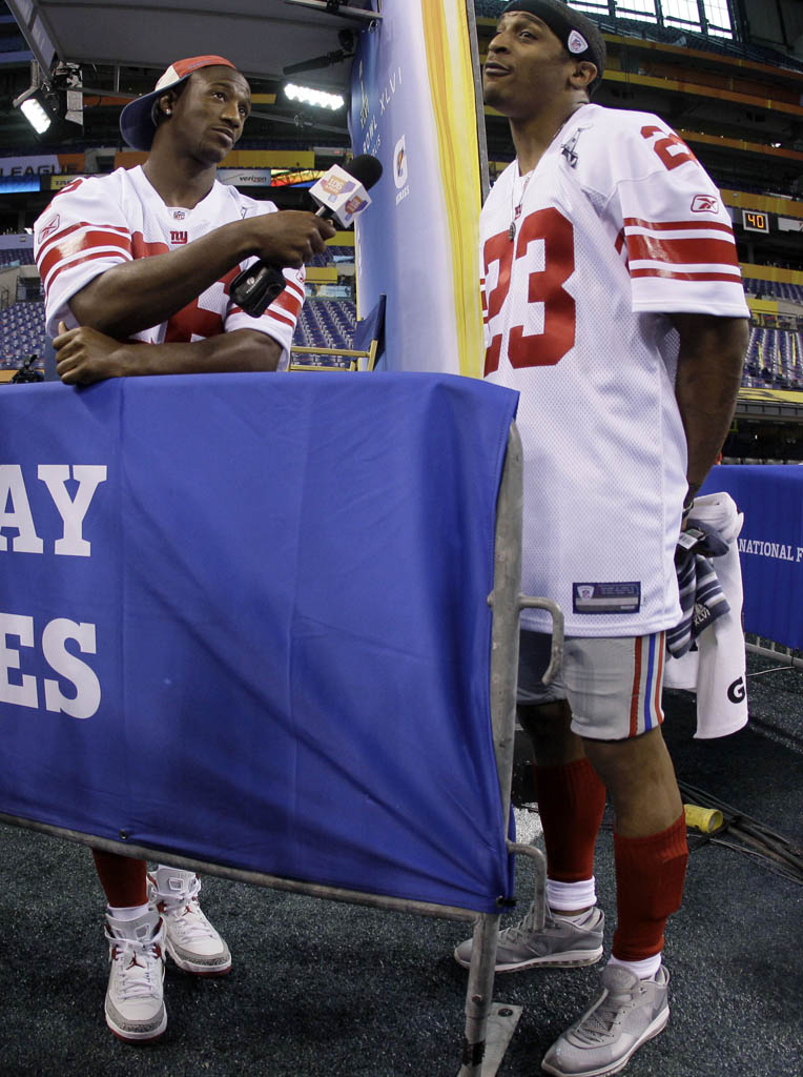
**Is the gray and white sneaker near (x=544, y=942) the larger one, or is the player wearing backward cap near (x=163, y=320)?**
player wearing backward cap

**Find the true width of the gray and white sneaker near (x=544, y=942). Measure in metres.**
0.12

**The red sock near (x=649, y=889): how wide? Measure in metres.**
0.11

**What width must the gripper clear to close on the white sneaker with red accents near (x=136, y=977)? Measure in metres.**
0.09

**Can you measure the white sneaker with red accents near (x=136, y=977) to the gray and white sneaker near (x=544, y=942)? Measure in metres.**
0.76

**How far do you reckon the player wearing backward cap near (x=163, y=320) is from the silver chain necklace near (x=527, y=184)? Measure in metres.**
0.68

